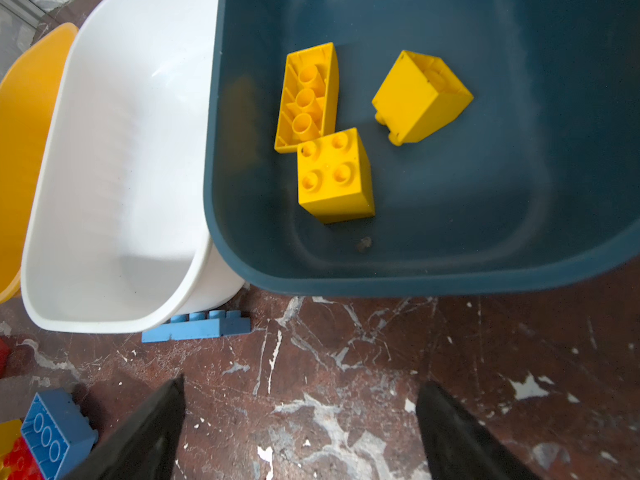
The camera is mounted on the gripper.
Counting sideways only, which of the yellow brick at (421, 98) or the blue brick at (57, 432) sits farther from the right side of the frame? the blue brick
If this were one lens of a stereo pair, which would show the smaller disparity between left and right images: the yellow brick at (421, 98) or the blue brick at (57, 432)? the blue brick
If someone denied that the blue brick at (57, 432) is farther from the camera than the yellow brick at (421, 98), would they be right or wrong? wrong
If someone looked at this image through the back of the sheet, on which side of the yellow brick at (421, 98) would they see the blue brick at (57, 432), left or right? right
